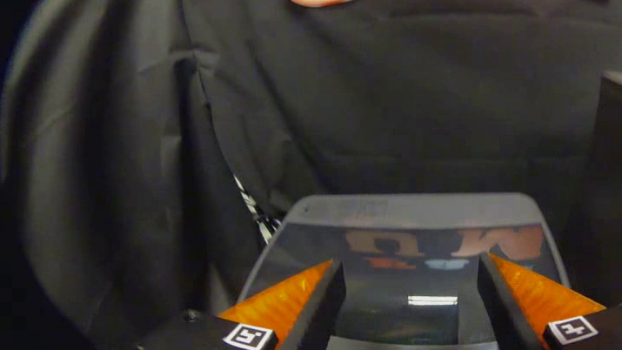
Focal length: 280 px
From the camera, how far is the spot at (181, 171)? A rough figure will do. About 28 in
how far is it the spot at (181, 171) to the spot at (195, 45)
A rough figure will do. About 16 in
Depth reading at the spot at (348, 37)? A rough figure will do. About 22 in
